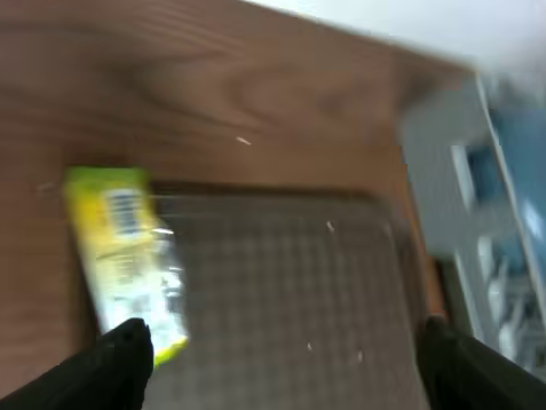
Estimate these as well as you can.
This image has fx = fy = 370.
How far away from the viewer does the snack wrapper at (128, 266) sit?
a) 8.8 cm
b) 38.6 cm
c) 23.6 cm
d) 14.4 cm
c
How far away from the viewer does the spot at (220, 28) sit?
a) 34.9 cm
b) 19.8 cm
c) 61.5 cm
a
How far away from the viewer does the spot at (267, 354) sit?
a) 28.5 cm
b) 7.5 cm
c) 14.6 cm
a
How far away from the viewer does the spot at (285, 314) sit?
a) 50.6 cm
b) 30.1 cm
b
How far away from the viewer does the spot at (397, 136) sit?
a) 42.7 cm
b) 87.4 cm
a
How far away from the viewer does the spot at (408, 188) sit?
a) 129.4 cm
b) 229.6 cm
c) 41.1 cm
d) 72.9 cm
c
